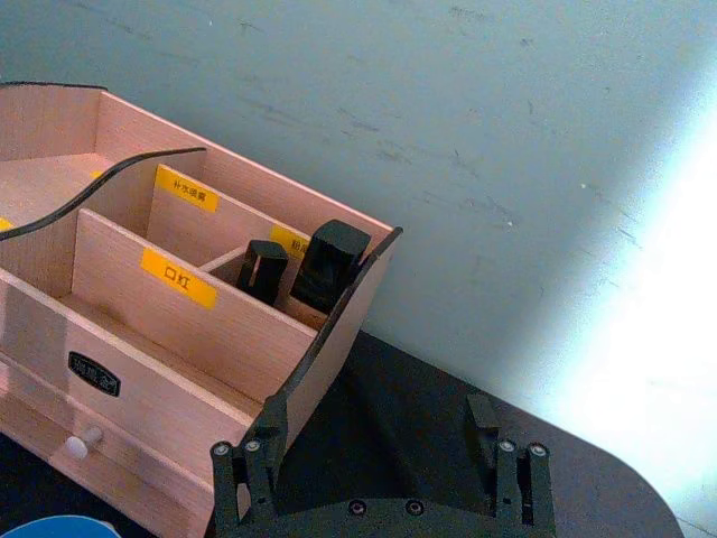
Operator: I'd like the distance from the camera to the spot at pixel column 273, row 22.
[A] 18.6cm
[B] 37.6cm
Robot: B
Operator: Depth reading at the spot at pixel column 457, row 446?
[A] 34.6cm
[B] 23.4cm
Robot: A
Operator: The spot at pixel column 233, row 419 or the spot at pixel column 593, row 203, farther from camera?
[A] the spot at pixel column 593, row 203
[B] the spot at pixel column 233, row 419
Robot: A
